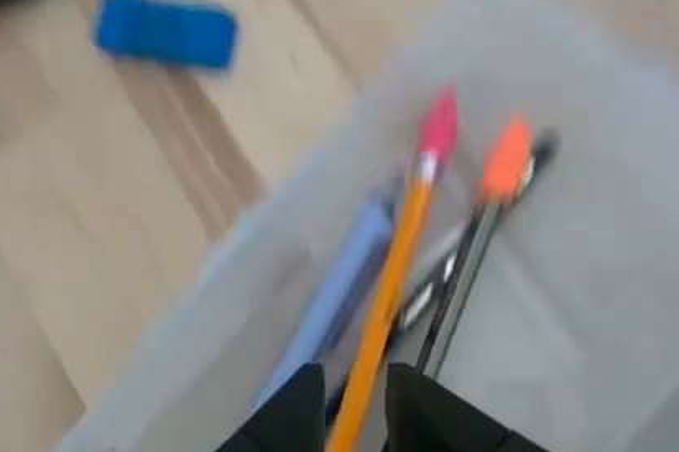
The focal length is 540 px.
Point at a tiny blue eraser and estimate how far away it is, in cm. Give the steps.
Location: (165, 32)
Endpoints: (95, 23), (235, 38)
Span in the image = sqrt((235 - 95)^2 + (38 - 23)^2) = 141 px
Actual span: about 5.1 cm
Depth = focal length * actual span / span in the image = 540 * 5.1 / 141 = 19.5 cm
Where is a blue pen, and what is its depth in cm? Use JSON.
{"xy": [332, 298], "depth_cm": 16.7}
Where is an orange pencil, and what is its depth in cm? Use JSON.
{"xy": [385, 322], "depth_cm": 16.2}
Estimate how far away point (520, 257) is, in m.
0.169
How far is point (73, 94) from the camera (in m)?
0.193
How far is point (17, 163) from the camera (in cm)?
19.3
